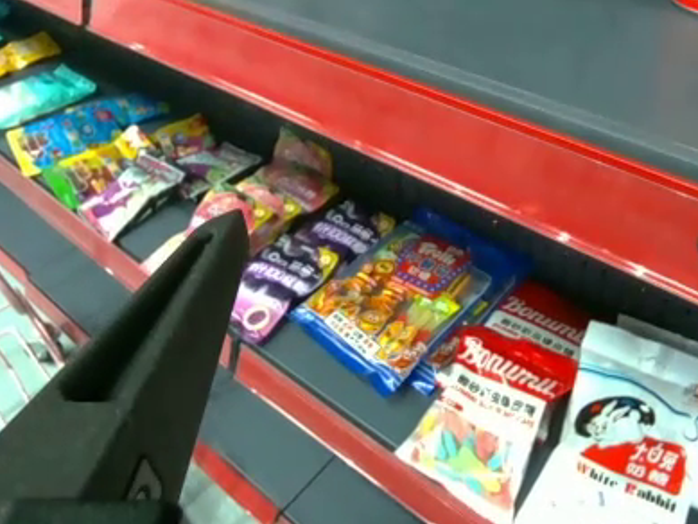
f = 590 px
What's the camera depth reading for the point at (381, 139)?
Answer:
~288 mm
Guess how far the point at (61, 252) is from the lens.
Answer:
~1406 mm
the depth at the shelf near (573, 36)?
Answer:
~288 mm
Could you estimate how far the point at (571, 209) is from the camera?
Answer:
~232 mm
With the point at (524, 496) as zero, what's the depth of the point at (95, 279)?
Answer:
~805 mm
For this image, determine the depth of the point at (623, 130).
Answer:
~219 mm
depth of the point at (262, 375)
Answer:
~697 mm
